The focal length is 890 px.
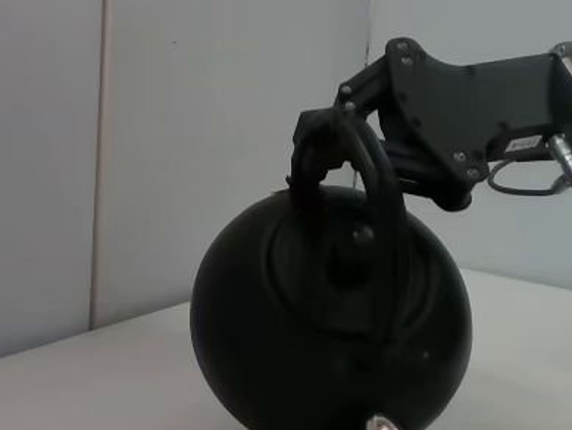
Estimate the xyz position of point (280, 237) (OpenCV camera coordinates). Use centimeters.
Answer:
(-0.2, 1.0, 37.3)

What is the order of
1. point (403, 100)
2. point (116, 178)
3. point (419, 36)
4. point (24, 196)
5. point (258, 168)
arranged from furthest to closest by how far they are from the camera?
point (419, 36)
point (258, 168)
point (116, 178)
point (24, 196)
point (403, 100)

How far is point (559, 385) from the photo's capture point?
607 mm

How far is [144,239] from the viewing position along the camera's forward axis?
0.680 meters

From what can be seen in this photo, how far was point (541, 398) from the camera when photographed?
579mm

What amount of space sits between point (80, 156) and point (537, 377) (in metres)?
0.344

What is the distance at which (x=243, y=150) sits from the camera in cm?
77.5

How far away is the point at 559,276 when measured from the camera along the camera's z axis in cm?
88.9

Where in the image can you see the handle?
(365, 170)

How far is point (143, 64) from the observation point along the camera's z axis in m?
0.645

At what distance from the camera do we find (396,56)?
392 millimetres

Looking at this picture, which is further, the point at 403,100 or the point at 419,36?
the point at 419,36

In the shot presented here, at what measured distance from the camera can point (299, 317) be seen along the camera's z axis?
1.179 feet

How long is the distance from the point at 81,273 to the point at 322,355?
1.029 feet

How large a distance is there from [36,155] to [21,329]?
0.116m

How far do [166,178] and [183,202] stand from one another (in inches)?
1.23

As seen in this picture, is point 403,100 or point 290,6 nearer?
point 403,100

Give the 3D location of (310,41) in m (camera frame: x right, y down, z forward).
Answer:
(0.023, -0.163, 0.842)
